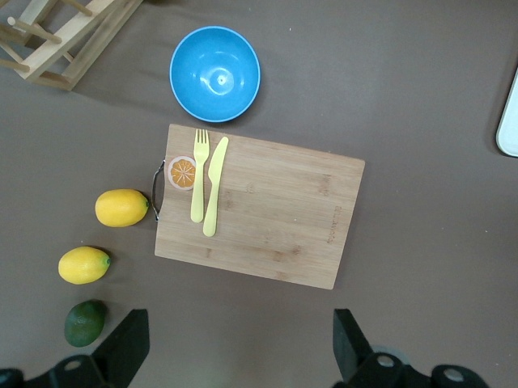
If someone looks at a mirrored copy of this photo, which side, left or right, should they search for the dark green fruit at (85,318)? right
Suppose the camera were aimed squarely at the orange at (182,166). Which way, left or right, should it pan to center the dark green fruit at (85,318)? left
